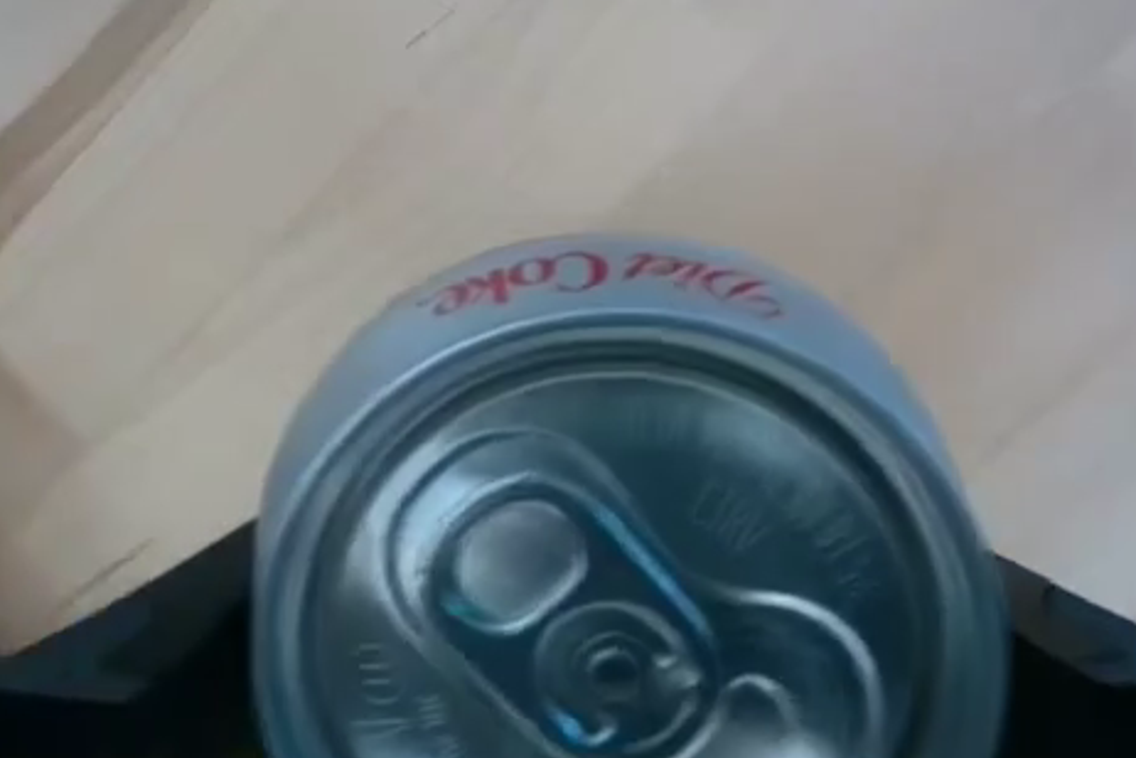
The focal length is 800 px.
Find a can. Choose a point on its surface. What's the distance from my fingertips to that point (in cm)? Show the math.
Where the fingertips would meet: at (545, 521), depth ≈ 11.0 cm
Can: at (625, 591), depth ≈ 6.7 cm
Forward = object depth − fingertip depth = 6.7 − 11.0 = -4.3 cm
Right of the fingertips ≈ 0.3 cm
Down from the fingertips ≈ -0.1 cm
Total distance = √(forward² + right² + down²) = √((-4.3)² + 0.3² + (-0.1)²) = 4.3 cm
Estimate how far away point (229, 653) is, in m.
0.070
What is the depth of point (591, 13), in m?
0.167
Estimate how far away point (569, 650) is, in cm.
6.7
